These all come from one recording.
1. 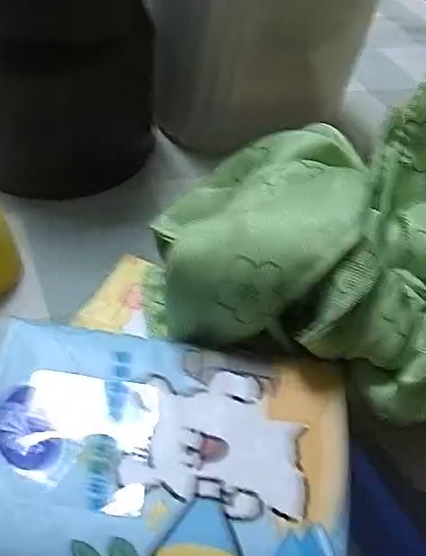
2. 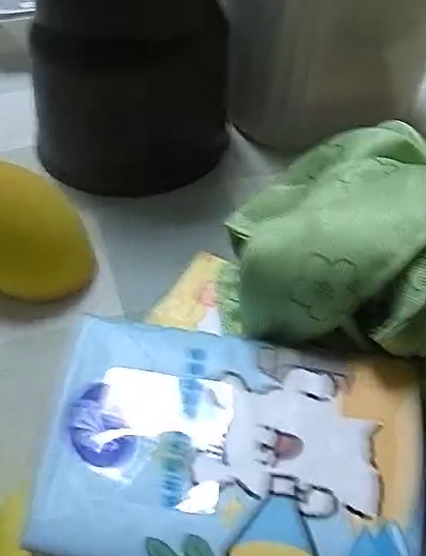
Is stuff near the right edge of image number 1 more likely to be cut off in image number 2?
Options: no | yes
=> yes
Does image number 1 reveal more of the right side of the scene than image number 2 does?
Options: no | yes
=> yes
